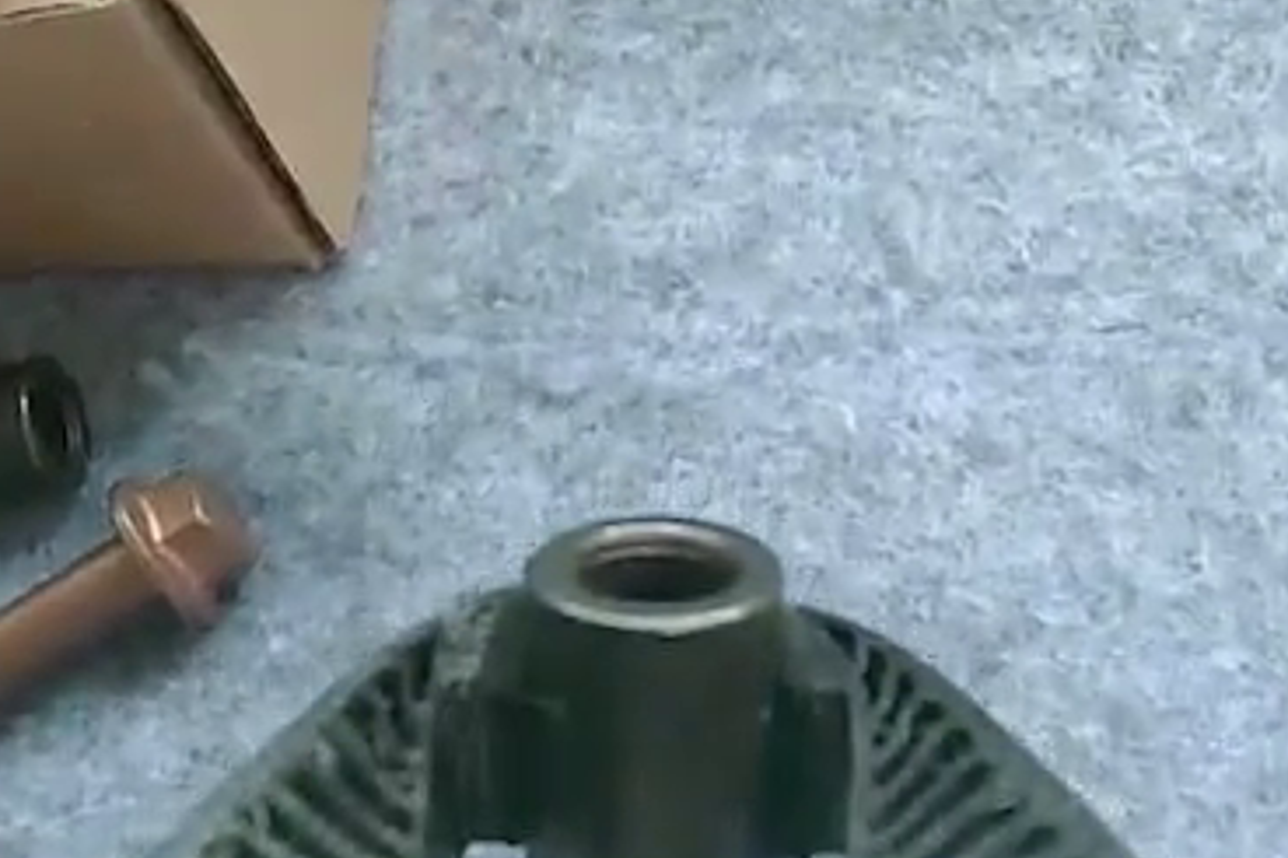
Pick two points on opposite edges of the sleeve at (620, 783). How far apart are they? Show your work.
Real span ~ 2.2 cm
Endpoints: (479, 774), (786, 794)
Span in pixels = sqrt((786 - 479)**2 + (794 - 774)**2) = 308 px
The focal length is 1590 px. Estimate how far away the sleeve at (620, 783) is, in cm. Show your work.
Depth = focal length * real span / span in pixels = 1590 * 2.2 / 308 = 11.4 cm
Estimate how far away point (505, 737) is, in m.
0.110
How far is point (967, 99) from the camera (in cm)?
23.7
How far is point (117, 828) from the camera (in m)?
0.200
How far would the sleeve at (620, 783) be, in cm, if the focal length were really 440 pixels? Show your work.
Depth = focal length * real span / span in pixels = 440 * 2.2 / 308 = 3.1 cm
